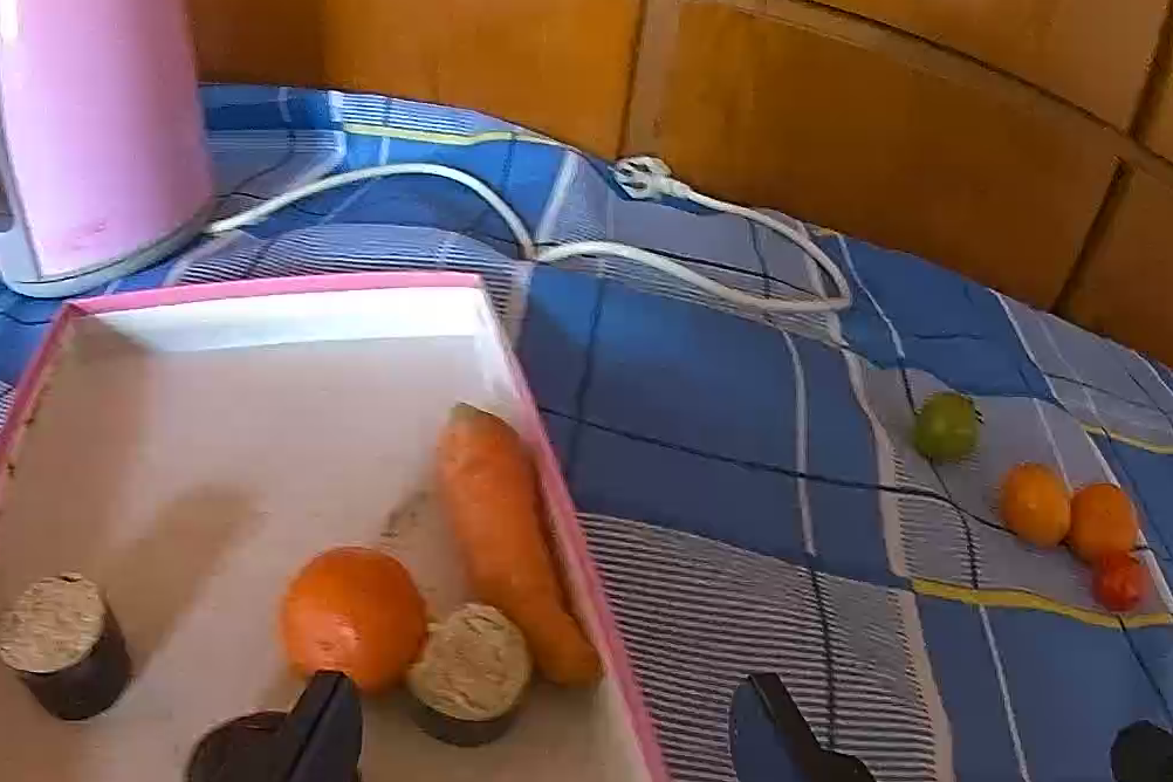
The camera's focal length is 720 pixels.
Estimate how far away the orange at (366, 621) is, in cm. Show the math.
True size ≈ 3.7 cm
Edge pixels: (285, 594), (424, 640)
Apparent size = sqrt((424 - 285)^2 + (640 - 594)^2) = 146 px
Depth = focal length * true size / apparent size = 720 * 3.7 / 146 = 18.2 cm
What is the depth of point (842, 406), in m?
0.315
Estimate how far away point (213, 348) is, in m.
0.282
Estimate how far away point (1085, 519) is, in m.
0.267
